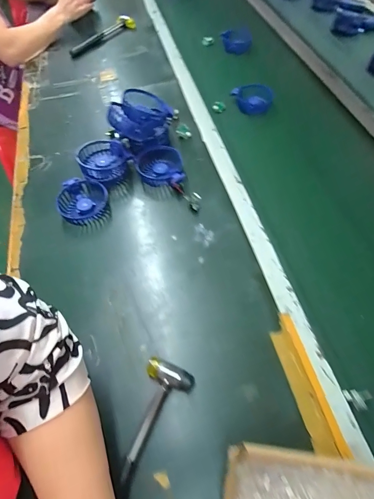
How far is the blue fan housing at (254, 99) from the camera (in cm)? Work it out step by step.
Opposite edges: (230, 95), (273, 95)
Physical size across the line of sight ≈ 10.5 cm
Size in pixels = 273 − 230 = 43 px
Focal length ≈ 300 px
Distance = focal length × physical size / size in pixels = 300 × 10.5 / 43 = 73.3 cm
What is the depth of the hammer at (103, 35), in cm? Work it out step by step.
Opposite edges: (69, 52), (134, 20)
Physical size across the line of sight ≈ 22.1 cm
Size in pixels = √((134 − 69)² + (52 − 20)²) = 72 px
Distance = focal length × physical size / size in pixels = 300 × 22.1 / 72 = 92.1 cm
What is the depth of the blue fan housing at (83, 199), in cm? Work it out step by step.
Opposite edges: (56, 201), (109, 201)
Physical size across the line of sight ≈ 9.9 cm
Size in pixels = 109 − 56 = 53 px
Distance = focal length × physical size / size in pixels = 300 × 9.9 / 53 = 56.0 cm
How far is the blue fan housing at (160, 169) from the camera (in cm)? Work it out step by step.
Opposite edges: (135, 166), (183, 166)
Physical size across the line of sight ≈ 9.7 cm
Size in pixels = 183 − 135 = 48 px
Distance = focal length × physical size / size in pixels = 300 × 9.7 / 48 = 60.6 cm
